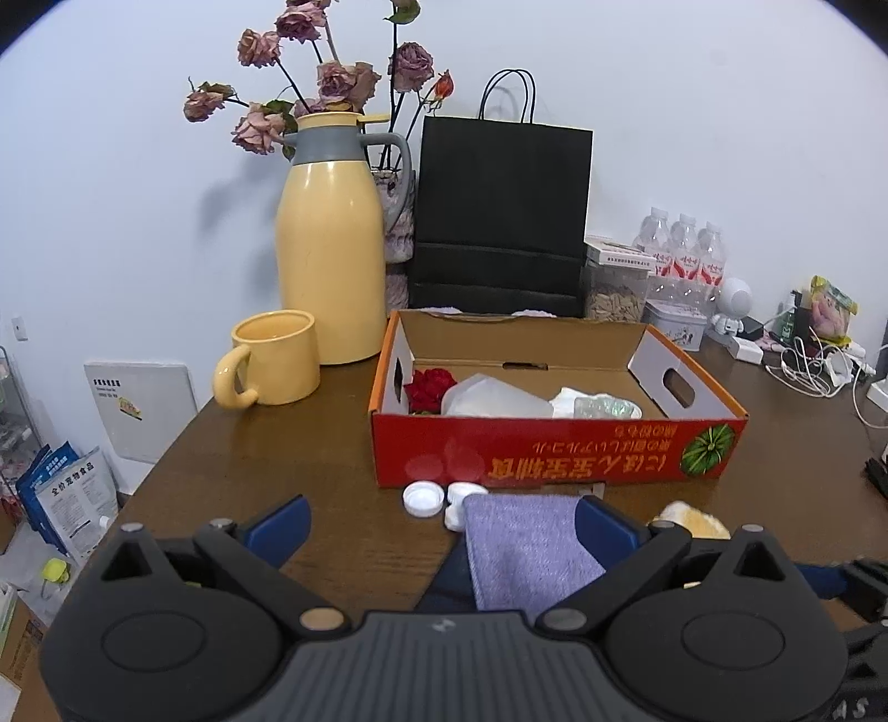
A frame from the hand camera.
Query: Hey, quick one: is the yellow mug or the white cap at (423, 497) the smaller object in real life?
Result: The white cap
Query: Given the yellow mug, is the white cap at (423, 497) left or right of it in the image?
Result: Right
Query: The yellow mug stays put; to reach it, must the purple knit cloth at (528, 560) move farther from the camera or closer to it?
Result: Farther
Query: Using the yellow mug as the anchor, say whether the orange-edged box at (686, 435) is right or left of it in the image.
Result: Right
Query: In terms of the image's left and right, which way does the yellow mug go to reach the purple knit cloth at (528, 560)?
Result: Right
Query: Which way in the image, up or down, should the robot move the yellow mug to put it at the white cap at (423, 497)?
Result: Down
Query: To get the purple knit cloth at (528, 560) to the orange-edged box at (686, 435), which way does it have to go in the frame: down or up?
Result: Up
